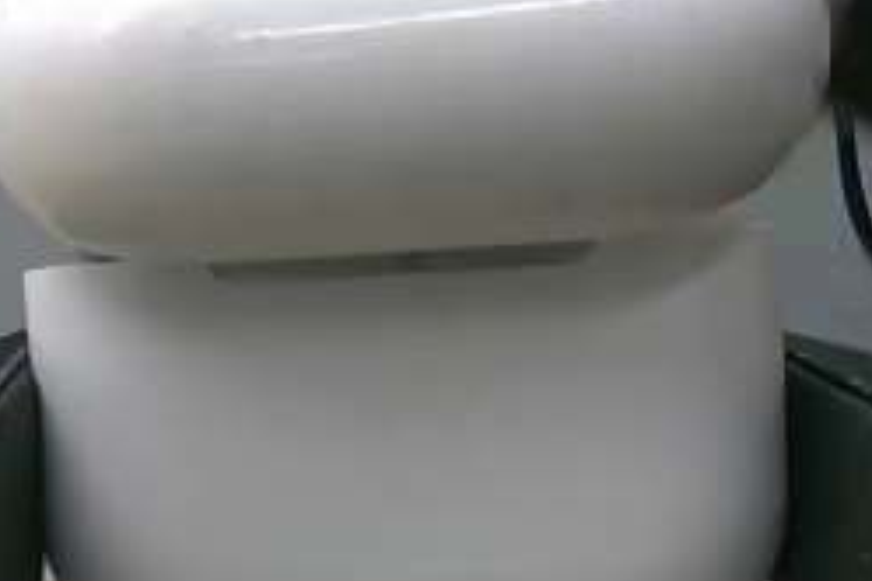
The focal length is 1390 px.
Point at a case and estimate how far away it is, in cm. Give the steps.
Location: (411, 481)
Endpoints: (47, 493), (781, 443)
Size in the image = sqrt((781 - 47)^2 + (493 - 443)^2) = 736 px
Actual size ≈ 4.8 cm
Distance from the camera = focal length * actual size / size in the image = 1390 * 4.8 / 736 = 9.1 cm
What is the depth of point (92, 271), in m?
0.09
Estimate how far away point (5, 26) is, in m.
0.08
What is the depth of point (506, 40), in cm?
7.6
